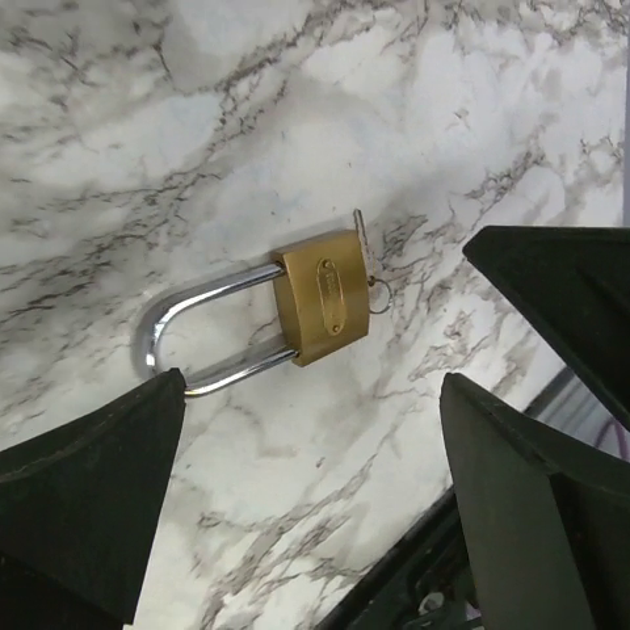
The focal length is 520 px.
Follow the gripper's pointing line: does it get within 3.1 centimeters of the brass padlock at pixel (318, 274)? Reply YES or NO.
NO

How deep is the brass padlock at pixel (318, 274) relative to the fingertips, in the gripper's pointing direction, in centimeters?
Roughly 8.9 centimeters.

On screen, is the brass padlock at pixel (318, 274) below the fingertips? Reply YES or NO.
NO.

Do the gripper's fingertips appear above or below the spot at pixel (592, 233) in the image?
Below.

